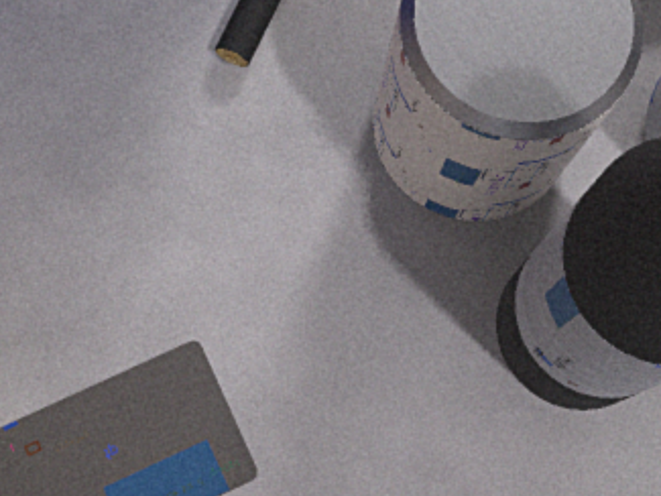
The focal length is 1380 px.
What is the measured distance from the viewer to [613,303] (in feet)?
1.192

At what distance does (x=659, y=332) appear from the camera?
0.360 meters

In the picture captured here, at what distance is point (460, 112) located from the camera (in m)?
0.408

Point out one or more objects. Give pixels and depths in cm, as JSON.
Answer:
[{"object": "can", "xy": [503, 62], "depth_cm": 40.9}, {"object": "battery", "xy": [259, 3], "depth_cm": 51.2}]

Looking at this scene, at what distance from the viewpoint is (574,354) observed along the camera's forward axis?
420mm

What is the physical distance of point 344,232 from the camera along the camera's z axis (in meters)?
0.509

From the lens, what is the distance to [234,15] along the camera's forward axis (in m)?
0.513
